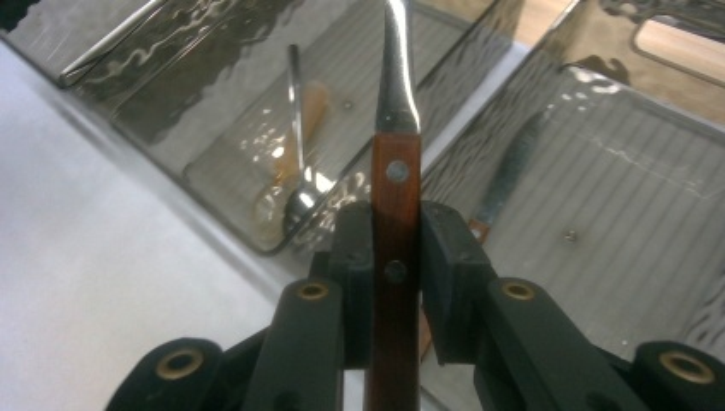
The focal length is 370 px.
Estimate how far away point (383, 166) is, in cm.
8.8
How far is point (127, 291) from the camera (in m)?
0.265
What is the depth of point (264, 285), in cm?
25.3
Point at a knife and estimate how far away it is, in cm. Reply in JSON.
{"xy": [505, 180], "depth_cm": 25.6}
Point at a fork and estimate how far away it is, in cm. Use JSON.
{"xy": [395, 214], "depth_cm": 8.8}
